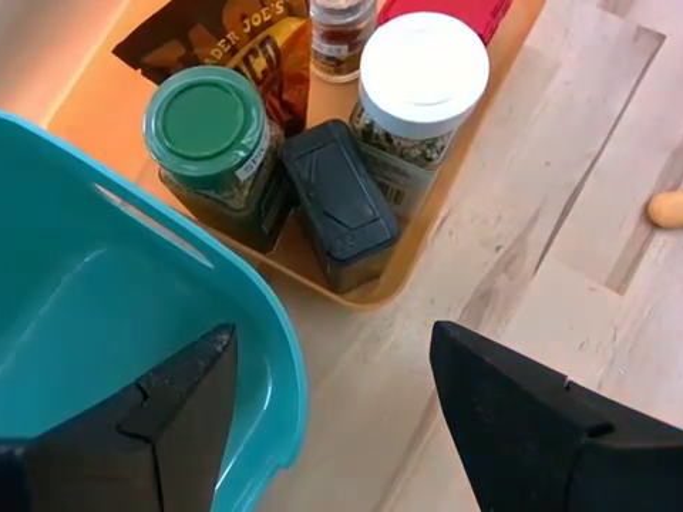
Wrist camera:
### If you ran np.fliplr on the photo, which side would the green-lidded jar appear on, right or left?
right

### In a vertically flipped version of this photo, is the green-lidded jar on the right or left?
left

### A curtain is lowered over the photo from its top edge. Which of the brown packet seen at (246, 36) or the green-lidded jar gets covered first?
the brown packet

